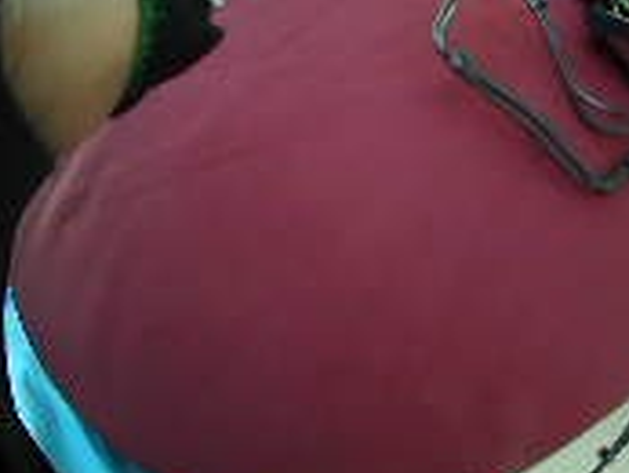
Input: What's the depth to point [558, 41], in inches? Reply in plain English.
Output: The estimated depth of point [558, 41] from the camera is 4.5 in.
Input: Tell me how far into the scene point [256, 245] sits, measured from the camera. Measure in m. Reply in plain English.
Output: The z-distance from the camera to point [256, 245] is 0.121 m.
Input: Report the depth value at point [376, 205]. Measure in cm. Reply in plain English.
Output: From the lens, point [376, 205] is about 11.7 cm away.
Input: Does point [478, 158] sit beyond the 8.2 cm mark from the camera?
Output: yes
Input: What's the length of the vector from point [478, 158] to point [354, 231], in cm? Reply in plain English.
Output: The distance separating point [478, 158] and point [354, 231] is roughly 7.2 cm.
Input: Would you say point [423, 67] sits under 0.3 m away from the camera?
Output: yes
